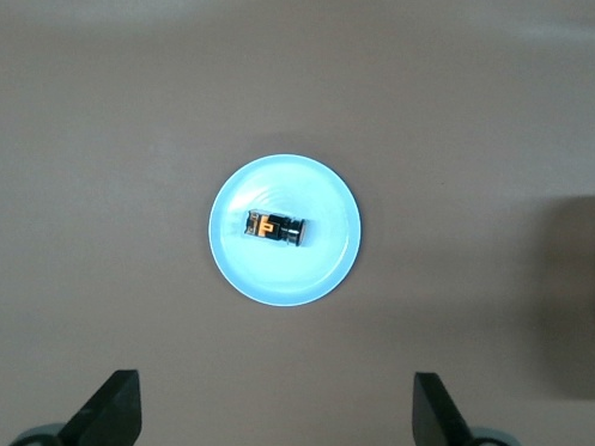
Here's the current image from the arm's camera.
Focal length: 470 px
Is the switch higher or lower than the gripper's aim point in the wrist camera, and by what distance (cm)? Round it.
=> up 2
